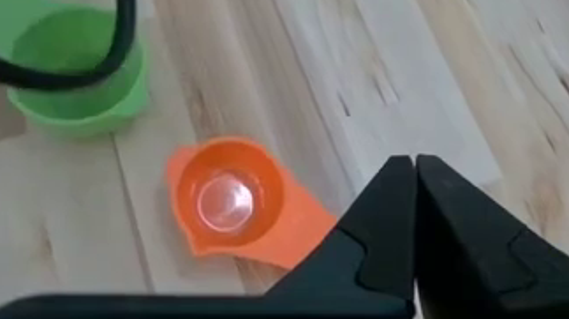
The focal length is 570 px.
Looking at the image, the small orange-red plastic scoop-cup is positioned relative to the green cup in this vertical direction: down.
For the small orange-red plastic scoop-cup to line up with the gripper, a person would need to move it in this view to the right.
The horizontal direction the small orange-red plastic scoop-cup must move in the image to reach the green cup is left.
